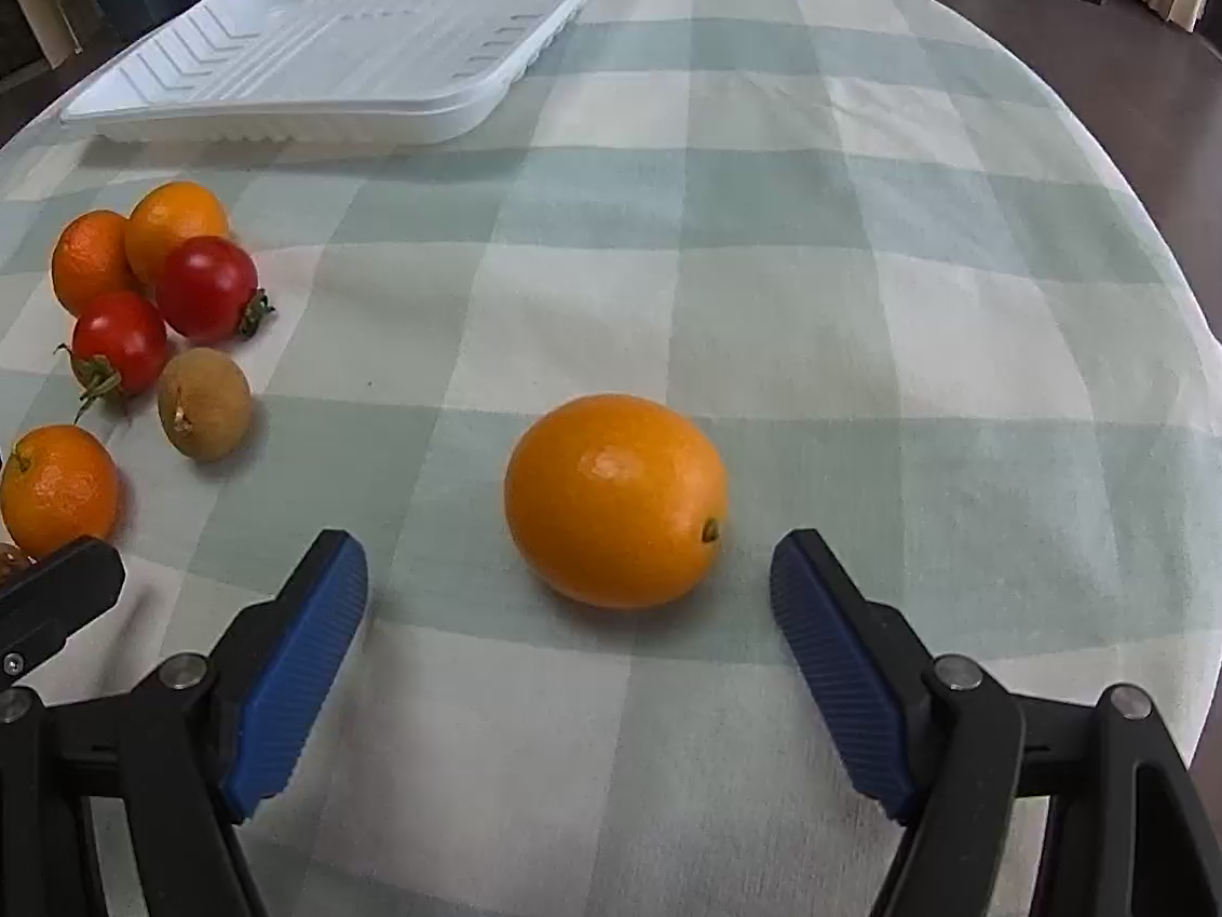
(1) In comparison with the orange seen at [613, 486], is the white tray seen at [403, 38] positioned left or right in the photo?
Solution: left
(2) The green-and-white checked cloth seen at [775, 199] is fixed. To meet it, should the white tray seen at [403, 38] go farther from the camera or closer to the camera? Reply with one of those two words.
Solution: closer
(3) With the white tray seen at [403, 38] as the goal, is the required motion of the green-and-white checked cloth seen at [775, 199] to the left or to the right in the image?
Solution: left
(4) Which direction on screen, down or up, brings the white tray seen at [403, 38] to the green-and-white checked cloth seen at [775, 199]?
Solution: down
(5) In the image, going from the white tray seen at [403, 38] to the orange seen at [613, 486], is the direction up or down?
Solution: down
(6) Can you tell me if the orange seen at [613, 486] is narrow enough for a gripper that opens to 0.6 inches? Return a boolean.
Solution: false
